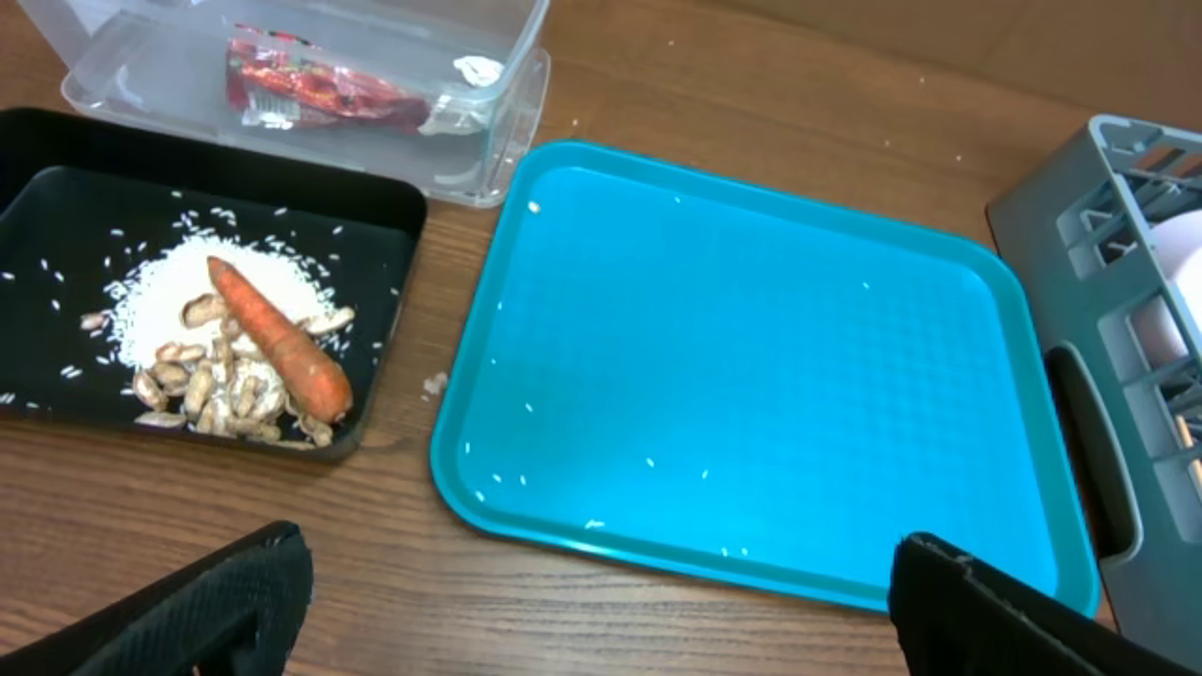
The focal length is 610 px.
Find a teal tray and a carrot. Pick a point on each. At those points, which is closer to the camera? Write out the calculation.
Teal tray: pixel (752, 357), depth ≈ 42.0 cm
Carrot: pixel (284, 348), depth ≈ 33.3 cm
Depths: 33.3 < 42.0
Closer to the camera: carrot
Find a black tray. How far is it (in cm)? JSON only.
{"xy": [57, 151], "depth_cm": 38.9}
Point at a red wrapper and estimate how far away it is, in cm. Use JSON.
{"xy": [310, 85], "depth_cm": 42.2}
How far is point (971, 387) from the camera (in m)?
0.44
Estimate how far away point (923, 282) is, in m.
0.49
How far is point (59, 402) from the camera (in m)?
0.33
